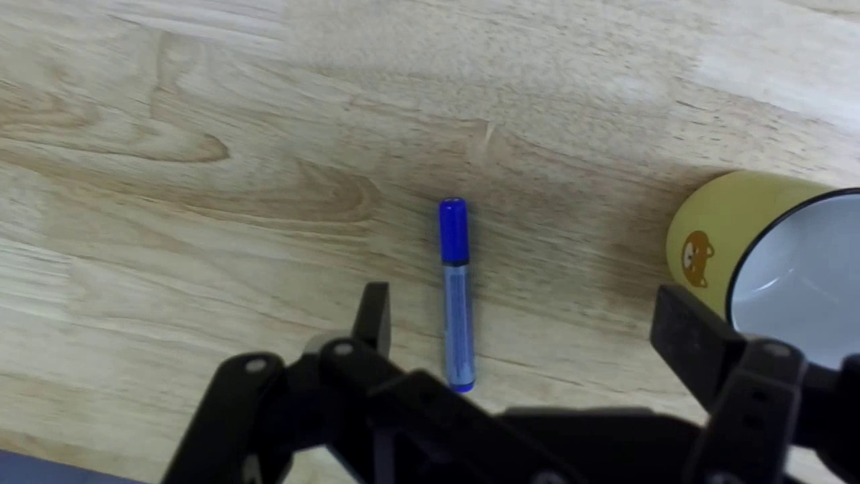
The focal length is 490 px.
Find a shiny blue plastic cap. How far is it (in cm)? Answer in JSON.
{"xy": [452, 206], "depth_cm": 29.0}
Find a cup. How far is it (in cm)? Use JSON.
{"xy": [733, 219], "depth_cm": 24.3}
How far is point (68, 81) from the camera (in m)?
0.29
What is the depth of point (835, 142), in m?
0.29
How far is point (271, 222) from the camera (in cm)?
31.0
